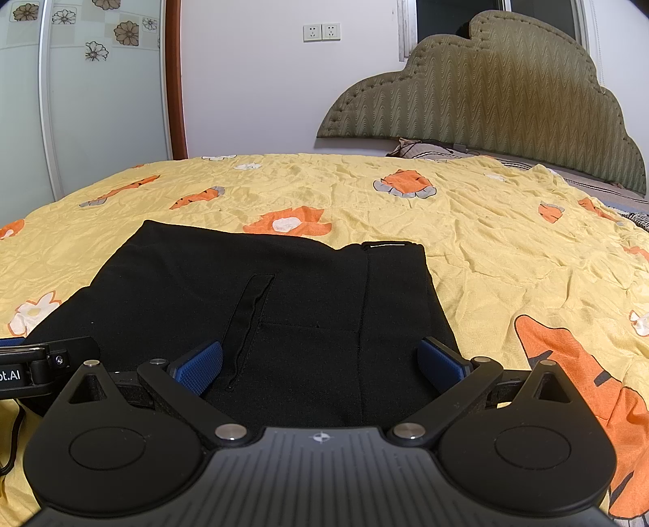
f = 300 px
From the camera's point of view, is the headboard at pixel (507, 93) or the pants at pixel (284, 308) farther away? Tell me briefly.
It's the headboard.

Which one is deeper in the image, the spot at pixel (316, 91) or the yellow bedspread at pixel (507, 243)? Tell me briefly.
The spot at pixel (316, 91) is further away.

Which of the two, the spot at pixel (78, 305) or the spot at pixel (497, 120), is further from the camera? Tell me briefly.
the spot at pixel (497, 120)

